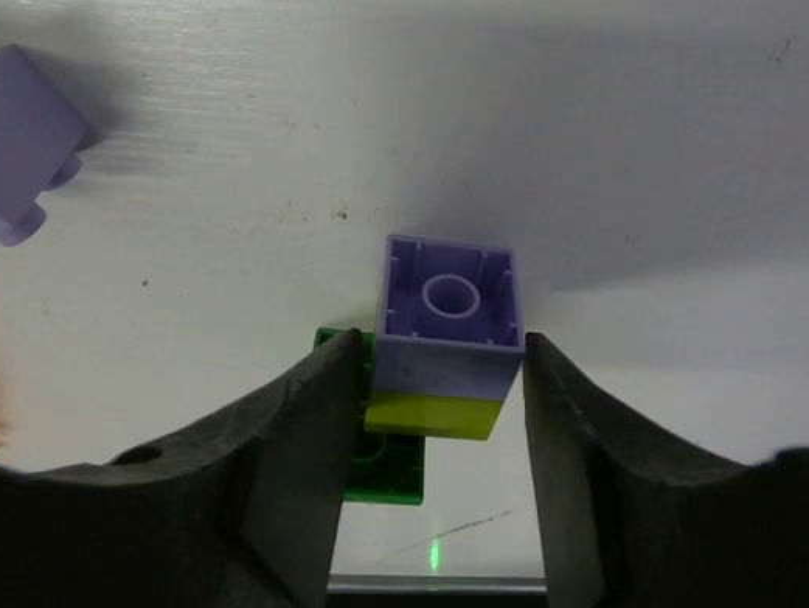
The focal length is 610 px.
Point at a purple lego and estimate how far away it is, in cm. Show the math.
Location: (17, 128)
Endpoints: (20, 48), (20, 241)
Apparent size = 241 - 48 = 193 px
Physical size ≈ 3.6 cm
Depth = focal length · physical size / apparent size = 610 · 3.6 / 193 = 11.4 cm
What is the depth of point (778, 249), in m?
0.155
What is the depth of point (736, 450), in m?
0.233
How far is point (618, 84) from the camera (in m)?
0.121
